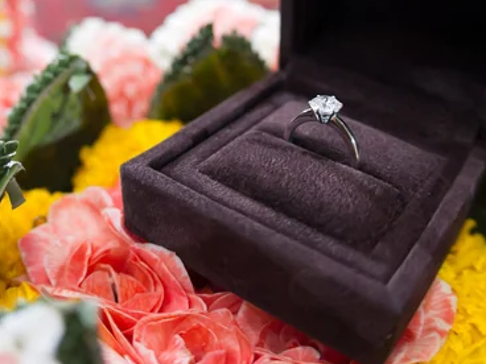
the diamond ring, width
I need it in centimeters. 1.9
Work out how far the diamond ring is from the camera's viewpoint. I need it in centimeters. 30.4
